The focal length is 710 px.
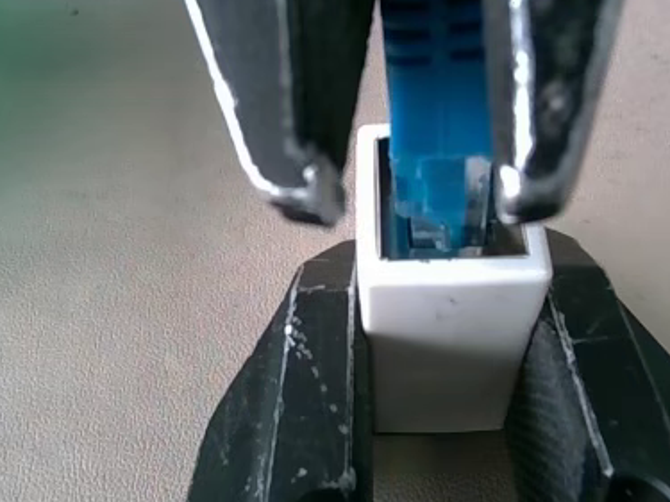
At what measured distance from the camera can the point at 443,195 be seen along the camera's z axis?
2.52 inches

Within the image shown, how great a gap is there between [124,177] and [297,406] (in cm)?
7.0

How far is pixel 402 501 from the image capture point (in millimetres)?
83

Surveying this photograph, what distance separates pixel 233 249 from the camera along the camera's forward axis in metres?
0.109

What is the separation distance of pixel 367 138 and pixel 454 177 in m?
0.018

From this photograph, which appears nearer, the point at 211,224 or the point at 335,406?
the point at 335,406

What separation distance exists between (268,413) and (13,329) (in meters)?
0.057

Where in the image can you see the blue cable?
(431, 58)

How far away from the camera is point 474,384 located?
0.079m

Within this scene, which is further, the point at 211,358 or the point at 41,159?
the point at 41,159

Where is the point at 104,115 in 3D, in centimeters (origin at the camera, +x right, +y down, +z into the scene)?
(-4.2, -2.5, 12.9)

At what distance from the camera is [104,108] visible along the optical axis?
13.0 cm

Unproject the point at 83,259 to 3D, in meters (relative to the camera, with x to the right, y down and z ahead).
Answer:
(-0.039, 0.001, 0.110)

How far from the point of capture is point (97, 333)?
102mm

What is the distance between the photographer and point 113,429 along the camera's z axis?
0.094m

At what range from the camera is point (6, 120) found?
0.130 metres

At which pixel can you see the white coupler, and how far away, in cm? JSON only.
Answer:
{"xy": [449, 322], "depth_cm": 7.0}

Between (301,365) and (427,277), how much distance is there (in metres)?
0.014

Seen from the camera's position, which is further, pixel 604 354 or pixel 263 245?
pixel 263 245
